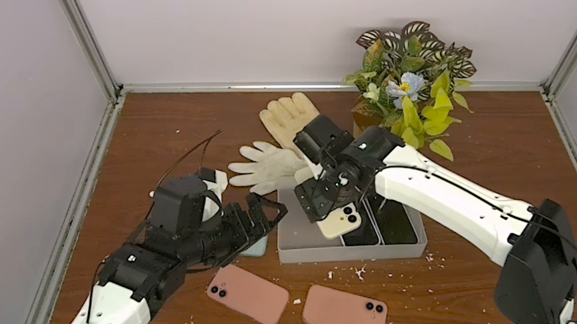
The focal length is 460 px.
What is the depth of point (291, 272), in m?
0.919
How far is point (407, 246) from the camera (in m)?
0.930
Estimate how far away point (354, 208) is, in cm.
84.7
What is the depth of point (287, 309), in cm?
87.0
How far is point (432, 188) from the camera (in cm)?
55.3
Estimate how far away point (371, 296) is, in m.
0.884
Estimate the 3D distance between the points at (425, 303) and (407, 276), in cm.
6.0
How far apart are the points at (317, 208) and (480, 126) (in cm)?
58.5
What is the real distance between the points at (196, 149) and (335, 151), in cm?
19.2
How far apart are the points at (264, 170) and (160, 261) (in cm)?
52.2
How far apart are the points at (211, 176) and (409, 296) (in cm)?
44.7
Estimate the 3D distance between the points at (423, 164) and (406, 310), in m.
0.417
